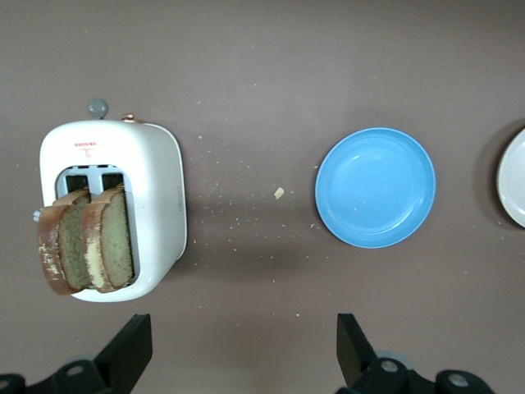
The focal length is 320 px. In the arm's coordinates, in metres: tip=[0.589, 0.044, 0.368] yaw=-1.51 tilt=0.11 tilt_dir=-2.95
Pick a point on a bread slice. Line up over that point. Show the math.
Bread slice: pixel (61, 249)
Going straight down, the gripper lands at: (255, 193)
Error right in the image ≈ -0.190 m
Error up in the image ≈ -0.013 m
Image right, in the arm's axes = (cos(yaw), sin(yaw)) = (cos(-1.51), sin(-1.51)) = (0.061, -0.998)
Image up, in the arm's axes = (-sin(yaw), cos(yaw)) = (0.998, 0.061)
Move = error right · image right + error up · image up = -0.190 · (0.061, -0.998) + (-0.013) · (0.998, 0.061) = (-0.025, 0.189) m
Goal = tip + move = (0.589, 0.044) + (-0.025, 0.189) = (0.564, 0.233) m
Length of the move = √((-0.025)² + 0.189²) = 0.191 m
Lined up already (within 0.02 m)? 0.191 ≥ 0.02, so no
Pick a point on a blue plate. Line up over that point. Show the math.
Blue plate: pixel (376, 178)
Going straight down, the gripper lands at: (255, 193)
Error right in the image ≈ 0.201 m
Error up in the image ≈ 0.023 m
Image right, in the arm's axes = (cos(yaw), sin(yaw)) = (cos(-1.51), sin(-1.51)) = (0.061, -0.998)
Image up, in the arm's axes = (-sin(yaw), cos(yaw)) = (0.998, 0.061)
Move = error right · image right + error up · image up = 0.201 · (0.061, -0.998) + 0.023 · (0.998, 0.061) = (0.035, -0.199) m
Goal = tip + move = (0.589, 0.044) + (0.035, -0.199) = (0.624, -0.155) m
Length of the move = √(0.035² + (-0.199)²) = 0.202 m
Lined up already (within 0.02 m)? 0.202 ≥ 0.02, so no
